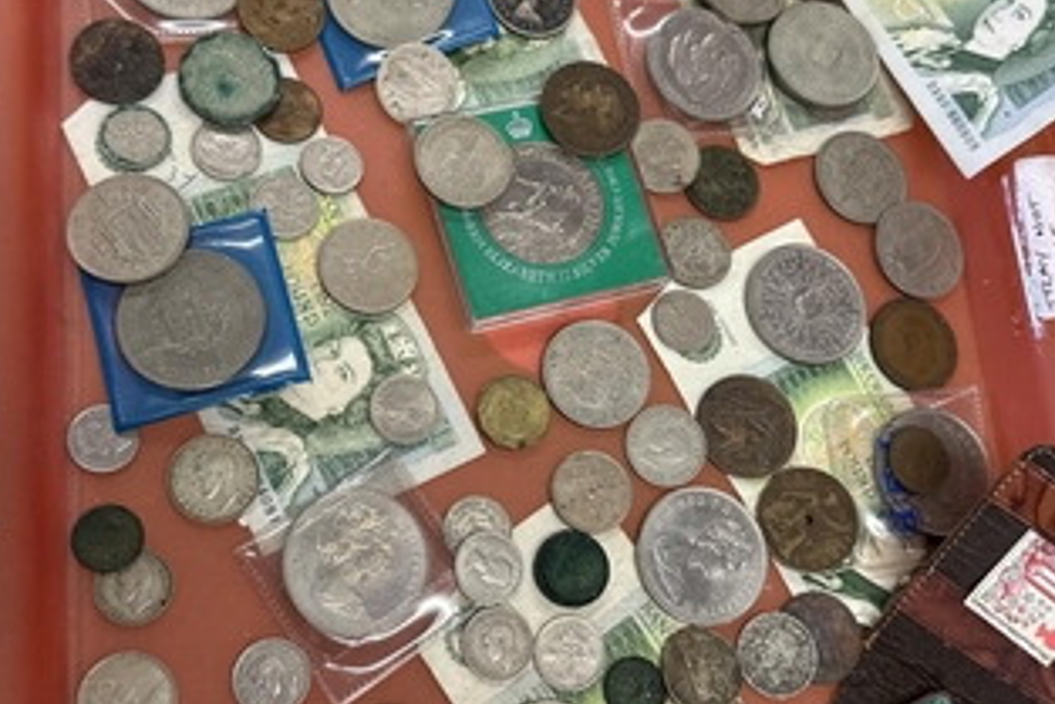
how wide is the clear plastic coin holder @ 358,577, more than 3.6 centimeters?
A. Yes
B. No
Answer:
A
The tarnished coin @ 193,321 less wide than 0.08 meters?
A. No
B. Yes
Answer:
B
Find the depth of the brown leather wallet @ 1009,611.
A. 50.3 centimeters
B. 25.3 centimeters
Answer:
A
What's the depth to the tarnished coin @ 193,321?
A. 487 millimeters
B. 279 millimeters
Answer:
A
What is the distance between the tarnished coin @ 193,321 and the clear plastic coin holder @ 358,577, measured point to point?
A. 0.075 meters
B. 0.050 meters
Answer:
A
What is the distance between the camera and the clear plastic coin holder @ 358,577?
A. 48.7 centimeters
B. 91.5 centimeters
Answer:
A
